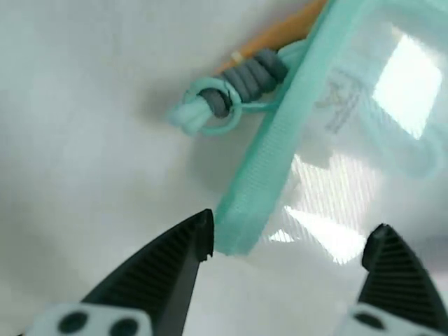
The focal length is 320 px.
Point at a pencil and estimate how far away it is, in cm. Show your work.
Pixel: (280, 31)
Edge pixels: (217, 73), (321, 11)
Size in pixels = sqrt((321 - 217)^2 + (73 - 11)^2) = 121 px
Actual size: about 5.5 cm
Distance from the camera = focal length * actual size / size in pixels = 320 * 5.5 / 121 = 14.5 cm
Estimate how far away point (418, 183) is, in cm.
17.3
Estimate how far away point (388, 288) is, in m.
0.086
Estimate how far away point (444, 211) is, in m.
0.177
